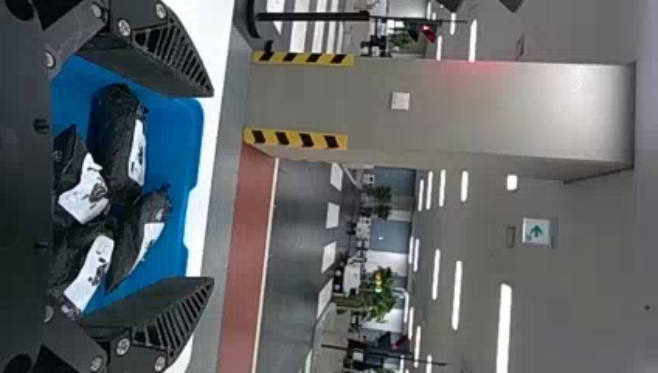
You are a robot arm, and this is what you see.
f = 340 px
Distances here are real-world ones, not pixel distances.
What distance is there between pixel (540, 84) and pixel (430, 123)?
0.79 m
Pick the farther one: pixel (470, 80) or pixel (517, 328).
Pixel (517, 328)
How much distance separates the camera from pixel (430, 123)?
2.38 m
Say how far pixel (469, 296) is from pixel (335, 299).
4.05 m
